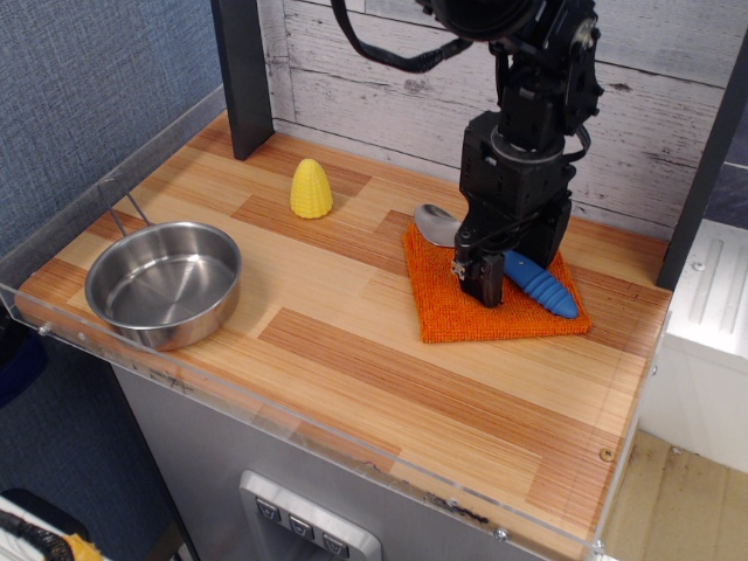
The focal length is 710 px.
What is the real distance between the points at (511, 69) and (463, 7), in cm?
11.2
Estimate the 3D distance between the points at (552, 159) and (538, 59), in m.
0.076
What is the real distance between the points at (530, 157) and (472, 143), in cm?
4.1
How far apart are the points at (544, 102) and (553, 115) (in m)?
0.011
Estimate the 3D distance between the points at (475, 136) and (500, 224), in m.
0.053
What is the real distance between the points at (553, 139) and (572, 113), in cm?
2.1
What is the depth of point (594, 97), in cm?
38.0
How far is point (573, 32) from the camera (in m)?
0.329
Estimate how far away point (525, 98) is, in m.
0.366
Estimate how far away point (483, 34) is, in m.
0.287
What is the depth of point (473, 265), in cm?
41.6
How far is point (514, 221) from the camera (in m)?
0.411
